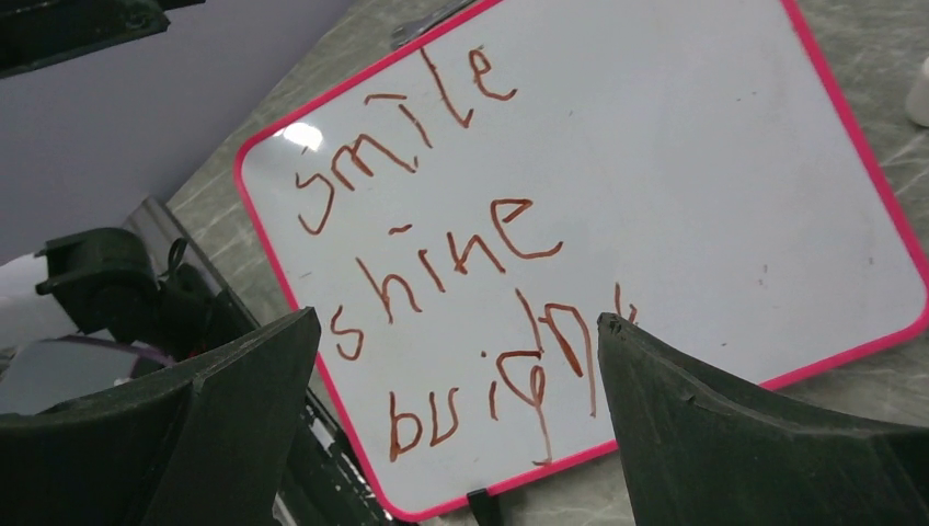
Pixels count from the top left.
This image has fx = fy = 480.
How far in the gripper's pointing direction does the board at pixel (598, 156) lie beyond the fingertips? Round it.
About 15 cm.
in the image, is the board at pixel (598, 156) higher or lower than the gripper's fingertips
Higher.
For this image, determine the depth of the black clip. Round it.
About 30 cm.
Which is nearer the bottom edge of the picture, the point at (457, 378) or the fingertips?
The point at (457, 378).
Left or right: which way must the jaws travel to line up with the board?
Right.
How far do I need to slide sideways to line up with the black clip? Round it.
Right: 1 cm.
